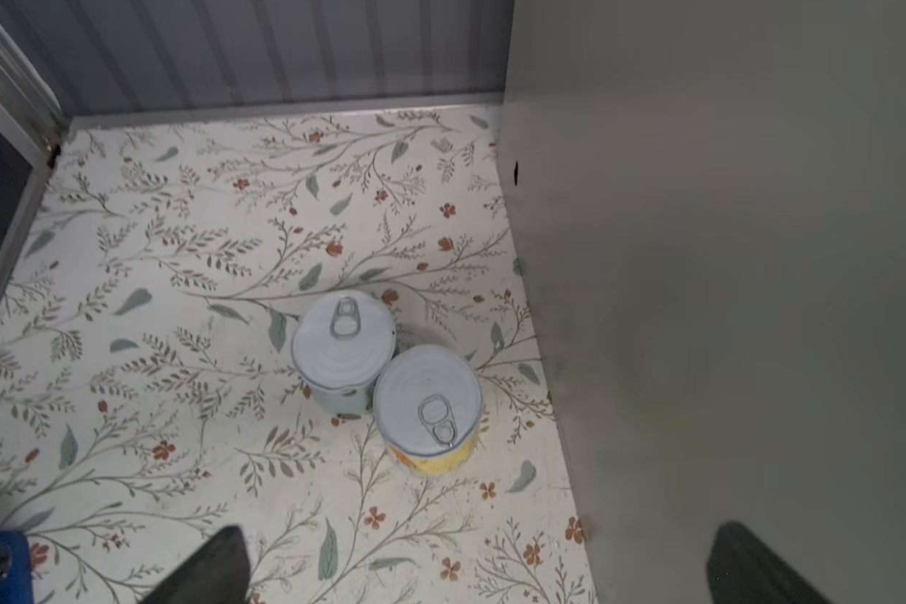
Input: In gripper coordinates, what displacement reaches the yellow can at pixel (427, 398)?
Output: left: 0.031 meters / down: 0.133 meters / forward: 0.202 meters
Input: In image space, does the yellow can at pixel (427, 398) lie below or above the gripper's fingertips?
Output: above
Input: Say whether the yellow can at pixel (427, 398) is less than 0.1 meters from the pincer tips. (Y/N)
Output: N
